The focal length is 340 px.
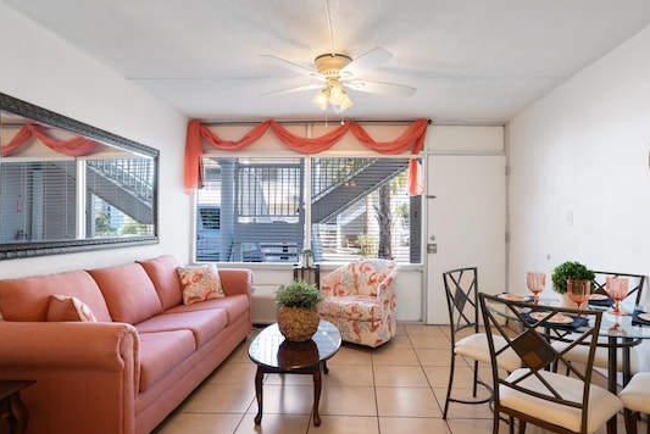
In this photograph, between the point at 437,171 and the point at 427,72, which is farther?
the point at 437,171

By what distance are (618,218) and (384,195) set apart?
2467 mm

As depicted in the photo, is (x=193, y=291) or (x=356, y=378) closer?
(x=356, y=378)

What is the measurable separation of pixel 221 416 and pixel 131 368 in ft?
2.57

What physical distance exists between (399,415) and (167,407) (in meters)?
1.48

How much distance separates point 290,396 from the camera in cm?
250

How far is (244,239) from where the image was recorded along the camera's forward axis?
4561 millimetres

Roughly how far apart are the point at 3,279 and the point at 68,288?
1.04 ft

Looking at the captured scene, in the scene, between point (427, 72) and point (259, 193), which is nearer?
point (427, 72)

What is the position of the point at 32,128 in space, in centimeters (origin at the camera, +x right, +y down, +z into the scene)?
(-195, -59, 244)

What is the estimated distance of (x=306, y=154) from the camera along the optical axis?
437 cm

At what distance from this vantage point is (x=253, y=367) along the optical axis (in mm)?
3042

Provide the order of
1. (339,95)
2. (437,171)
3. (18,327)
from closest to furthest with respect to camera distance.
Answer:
(18,327), (339,95), (437,171)

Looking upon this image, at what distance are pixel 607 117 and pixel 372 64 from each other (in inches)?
73.8

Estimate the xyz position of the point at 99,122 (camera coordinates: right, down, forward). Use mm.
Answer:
(-1872, -788, 3004)

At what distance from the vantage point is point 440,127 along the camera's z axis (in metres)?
4.24

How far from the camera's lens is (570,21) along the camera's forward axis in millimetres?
2117

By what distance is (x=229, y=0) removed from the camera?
209 centimetres

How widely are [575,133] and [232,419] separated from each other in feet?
11.7

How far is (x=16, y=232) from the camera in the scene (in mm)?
2317

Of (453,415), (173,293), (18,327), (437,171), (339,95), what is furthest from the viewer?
(437,171)

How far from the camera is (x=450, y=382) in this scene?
7.22 ft

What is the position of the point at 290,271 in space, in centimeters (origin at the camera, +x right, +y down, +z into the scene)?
(-42, 70, 442)
